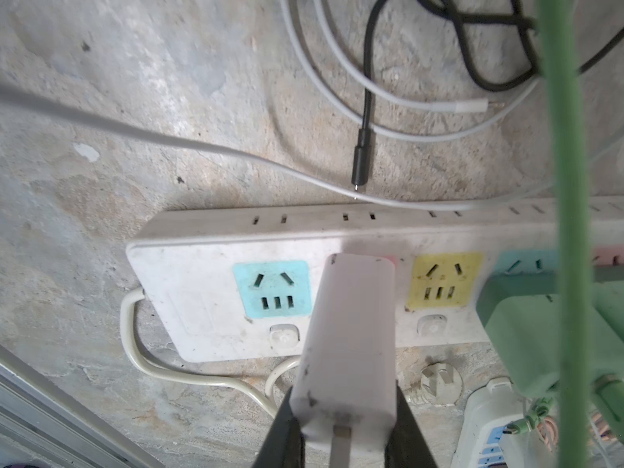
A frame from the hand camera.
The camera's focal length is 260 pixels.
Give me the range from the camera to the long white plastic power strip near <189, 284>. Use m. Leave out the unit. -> 0.121
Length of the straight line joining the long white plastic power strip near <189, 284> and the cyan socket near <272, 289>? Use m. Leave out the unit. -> 0.037
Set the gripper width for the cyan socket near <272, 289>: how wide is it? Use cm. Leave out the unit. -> 3.4
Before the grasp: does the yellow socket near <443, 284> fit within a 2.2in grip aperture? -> Yep
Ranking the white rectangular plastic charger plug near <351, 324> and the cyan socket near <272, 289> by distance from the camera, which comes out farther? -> cyan socket
